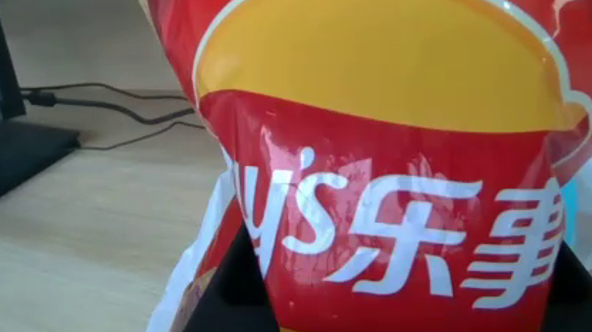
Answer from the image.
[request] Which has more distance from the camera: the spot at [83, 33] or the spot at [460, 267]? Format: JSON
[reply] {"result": "spot at [83, 33]"}
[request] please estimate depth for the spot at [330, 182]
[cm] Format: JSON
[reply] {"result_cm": 6.4}
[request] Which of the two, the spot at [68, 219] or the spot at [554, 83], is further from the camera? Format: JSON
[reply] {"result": "spot at [68, 219]"}
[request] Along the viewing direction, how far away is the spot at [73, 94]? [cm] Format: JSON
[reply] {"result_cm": 68.9}
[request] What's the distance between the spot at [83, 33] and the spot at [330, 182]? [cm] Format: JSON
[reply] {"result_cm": 65.3}
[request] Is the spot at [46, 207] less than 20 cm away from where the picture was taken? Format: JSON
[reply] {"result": false}
